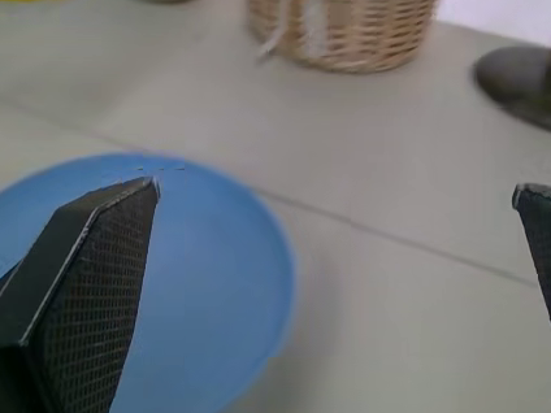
Operator: Tell me by how much the spot at (335, 47) is farther from the camera than the spot at (134, 285).
A: 24.7 inches
B: 9.3 inches
C: 15.2 inches
Robot: C
Operator: does the spot at (276, 304) sit further than 8 inches away from the lens
A: No
B: Yes
Robot: B
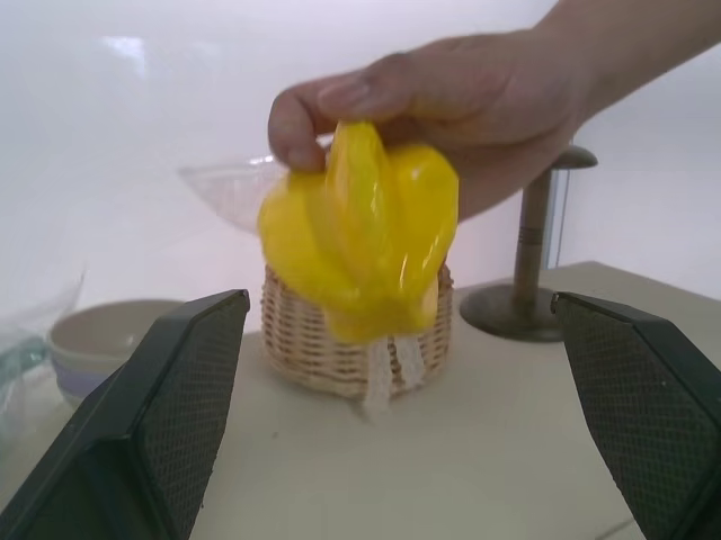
Operator: does the spot at (488, 149) sit further than 9 inches away from the lens
A: No
B: Yes
Robot: A
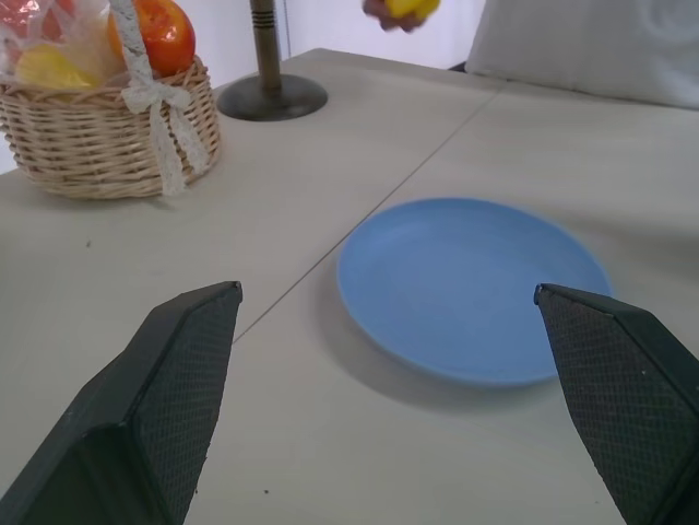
Operator: does the spot at (228, 98) sit further than 10 inches away from the lens
A: No
B: Yes
Robot: B
